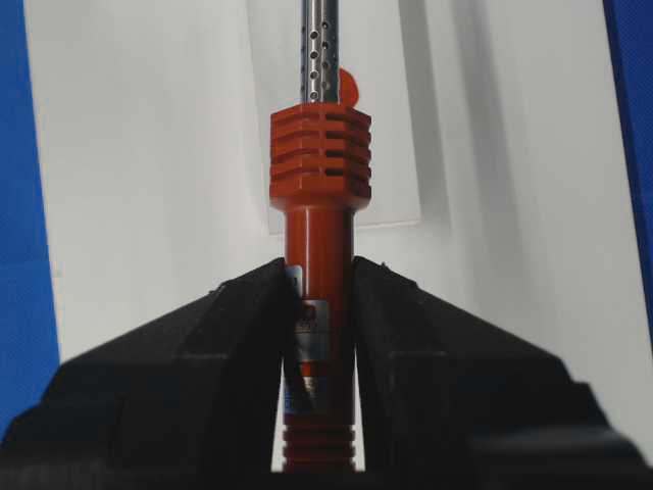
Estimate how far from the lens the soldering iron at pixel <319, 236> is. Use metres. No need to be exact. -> ~0.15 metres
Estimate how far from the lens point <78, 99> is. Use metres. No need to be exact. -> ~0.25 metres
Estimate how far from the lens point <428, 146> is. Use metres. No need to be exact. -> ~0.25 metres
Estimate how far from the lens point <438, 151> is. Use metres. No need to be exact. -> ~0.25 metres
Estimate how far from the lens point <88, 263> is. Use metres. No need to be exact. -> ~0.25 metres
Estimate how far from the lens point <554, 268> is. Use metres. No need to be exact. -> ~0.25 metres
